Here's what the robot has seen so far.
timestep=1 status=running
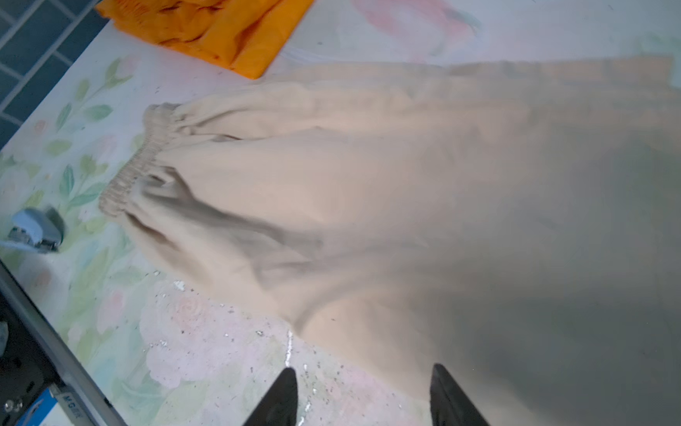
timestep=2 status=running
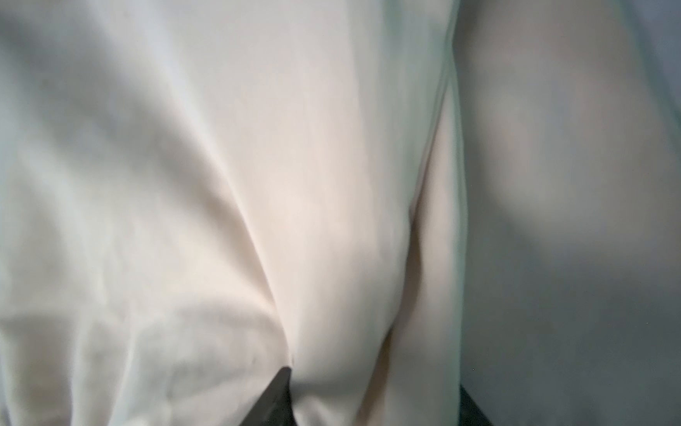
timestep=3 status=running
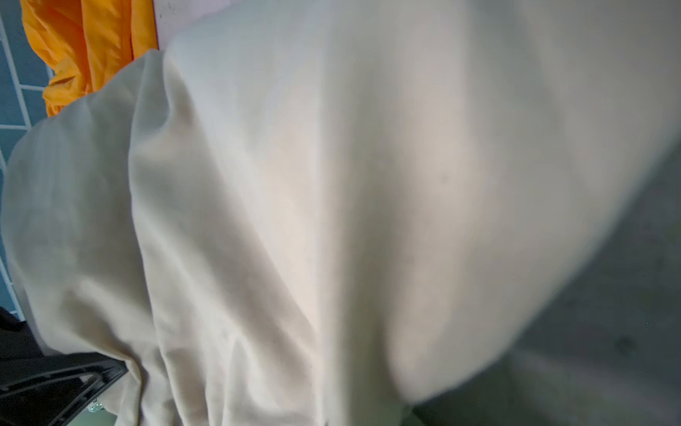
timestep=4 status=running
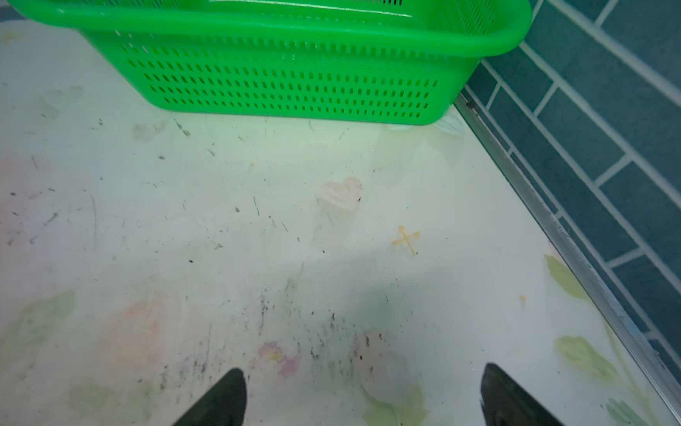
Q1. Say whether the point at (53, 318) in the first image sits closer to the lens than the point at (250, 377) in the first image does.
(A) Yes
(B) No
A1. (B)

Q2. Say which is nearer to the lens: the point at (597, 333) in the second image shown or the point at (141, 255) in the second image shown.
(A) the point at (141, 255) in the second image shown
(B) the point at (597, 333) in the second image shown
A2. (B)

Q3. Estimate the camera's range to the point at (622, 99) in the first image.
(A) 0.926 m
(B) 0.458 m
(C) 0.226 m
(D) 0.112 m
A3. (C)

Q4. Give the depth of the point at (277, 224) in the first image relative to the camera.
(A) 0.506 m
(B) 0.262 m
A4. (B)

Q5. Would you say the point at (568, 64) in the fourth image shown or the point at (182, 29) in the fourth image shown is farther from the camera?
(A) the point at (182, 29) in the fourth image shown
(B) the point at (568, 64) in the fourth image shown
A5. (B)

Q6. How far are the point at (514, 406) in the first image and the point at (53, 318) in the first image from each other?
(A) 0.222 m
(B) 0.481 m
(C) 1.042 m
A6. (B)

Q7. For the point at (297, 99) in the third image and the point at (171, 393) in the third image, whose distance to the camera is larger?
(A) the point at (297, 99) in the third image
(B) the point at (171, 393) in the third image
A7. (B)

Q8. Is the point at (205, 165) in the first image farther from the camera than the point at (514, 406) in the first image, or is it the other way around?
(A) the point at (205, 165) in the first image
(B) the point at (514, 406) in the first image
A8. (A)

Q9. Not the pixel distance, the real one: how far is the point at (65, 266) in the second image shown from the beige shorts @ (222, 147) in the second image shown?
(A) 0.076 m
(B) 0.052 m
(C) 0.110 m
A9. (A)

